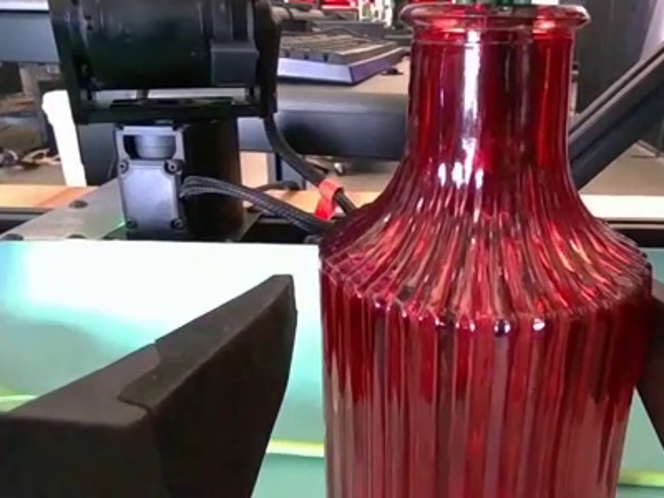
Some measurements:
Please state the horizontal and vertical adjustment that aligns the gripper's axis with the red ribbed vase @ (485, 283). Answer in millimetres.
Right 1 millimeter, up 18 millimeters
